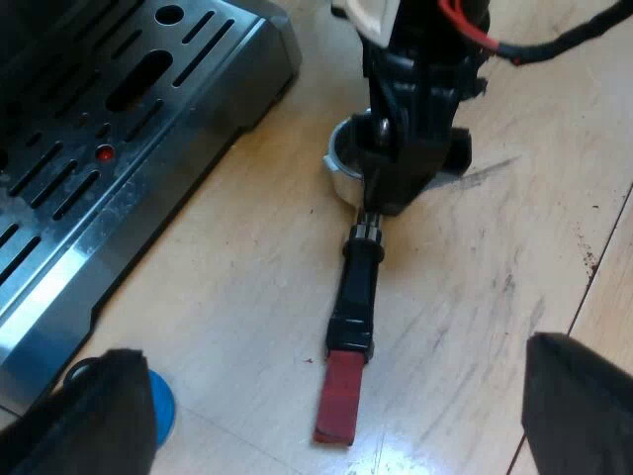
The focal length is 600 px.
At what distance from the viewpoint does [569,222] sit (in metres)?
0.395

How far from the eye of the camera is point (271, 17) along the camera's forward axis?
1.319 ft

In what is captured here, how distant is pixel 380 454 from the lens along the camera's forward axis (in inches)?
12.80

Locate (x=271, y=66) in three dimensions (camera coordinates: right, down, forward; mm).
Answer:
(-36, -127, 411)

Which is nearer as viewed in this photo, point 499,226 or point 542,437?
point 542,437

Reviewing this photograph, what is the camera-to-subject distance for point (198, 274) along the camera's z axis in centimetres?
37.4

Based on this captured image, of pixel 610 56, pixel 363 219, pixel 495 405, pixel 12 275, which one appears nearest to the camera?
pixel 12 275

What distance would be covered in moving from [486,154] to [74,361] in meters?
0.297

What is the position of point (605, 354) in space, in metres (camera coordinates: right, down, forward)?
(0.164, 0.060, 0.353)

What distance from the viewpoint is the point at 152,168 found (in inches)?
13.70

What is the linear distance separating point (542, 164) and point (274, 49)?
0.199 meters

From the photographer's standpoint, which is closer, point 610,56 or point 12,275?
point 12,275

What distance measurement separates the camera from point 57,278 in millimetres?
315

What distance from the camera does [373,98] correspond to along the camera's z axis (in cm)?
27.1

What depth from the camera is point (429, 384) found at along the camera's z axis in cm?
34.3

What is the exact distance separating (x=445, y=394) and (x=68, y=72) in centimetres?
30.1

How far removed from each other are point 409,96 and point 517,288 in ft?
0.560

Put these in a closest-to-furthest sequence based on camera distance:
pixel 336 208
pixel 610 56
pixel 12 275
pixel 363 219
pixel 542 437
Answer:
pixel 542 437
pixel 12 275
pixel 363 219
pixel 336 208
pixel 610 56

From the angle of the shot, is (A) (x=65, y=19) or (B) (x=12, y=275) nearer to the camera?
(B) (x=12, y=275)

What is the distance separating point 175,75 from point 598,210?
0.287 metres

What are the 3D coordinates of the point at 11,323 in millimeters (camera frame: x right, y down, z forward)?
(-156, 35, 301)

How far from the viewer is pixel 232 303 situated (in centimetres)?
36.5
